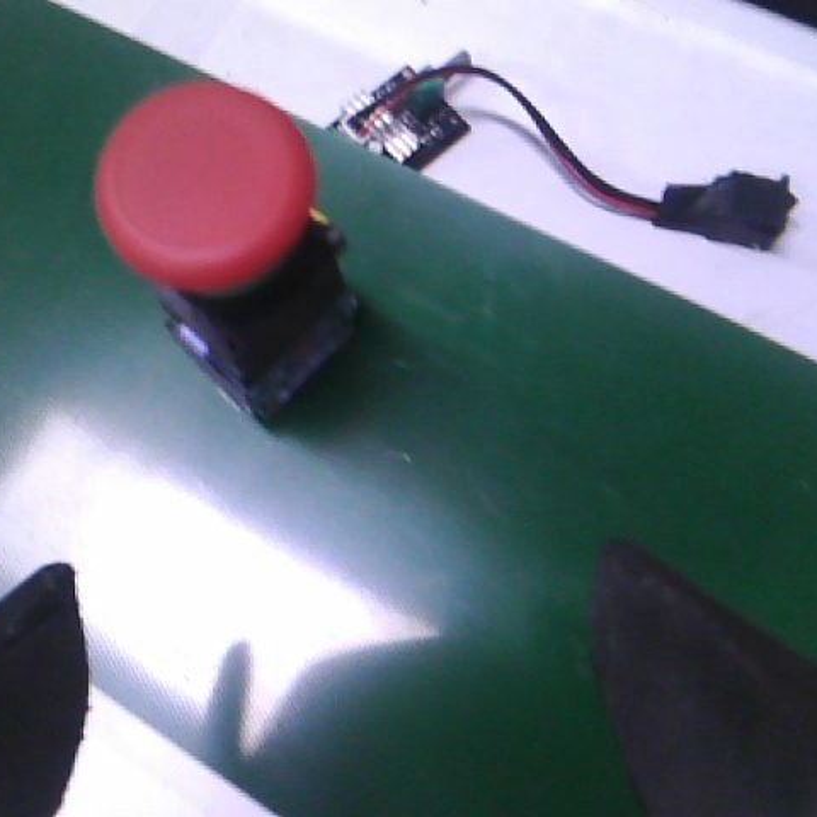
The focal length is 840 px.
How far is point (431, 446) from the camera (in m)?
0.198
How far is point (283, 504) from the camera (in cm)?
19.7
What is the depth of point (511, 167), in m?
0.300
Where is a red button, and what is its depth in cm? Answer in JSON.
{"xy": [206, 182], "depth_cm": 12.9}
